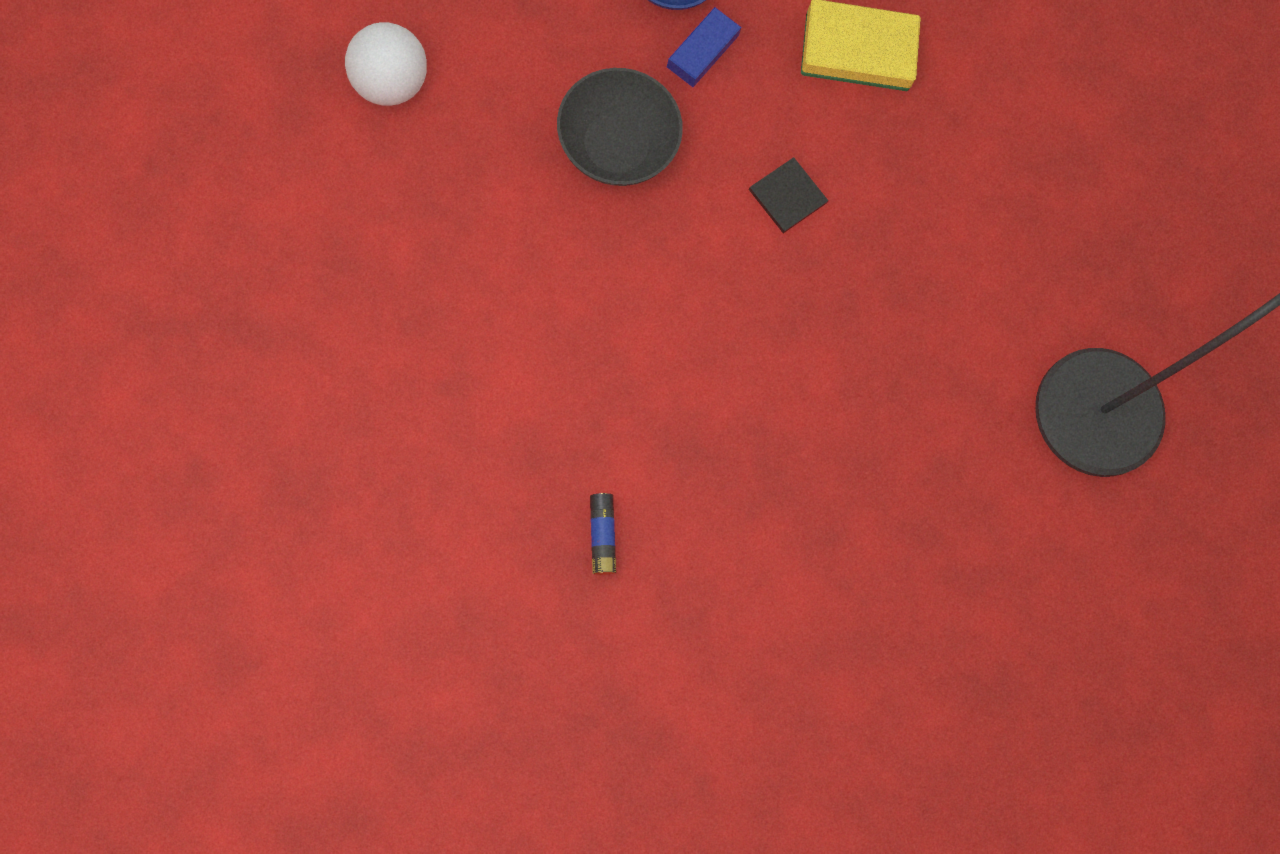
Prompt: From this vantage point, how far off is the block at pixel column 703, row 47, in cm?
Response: It's 131 centimeters away.

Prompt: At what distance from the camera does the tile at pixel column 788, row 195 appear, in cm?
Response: I'd estimate 129 centimeters.

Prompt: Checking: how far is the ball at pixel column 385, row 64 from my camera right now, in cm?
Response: It's roughly 122 centimeters from the lens.

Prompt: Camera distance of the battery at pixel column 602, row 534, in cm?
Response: Maybe 119 centimeters.

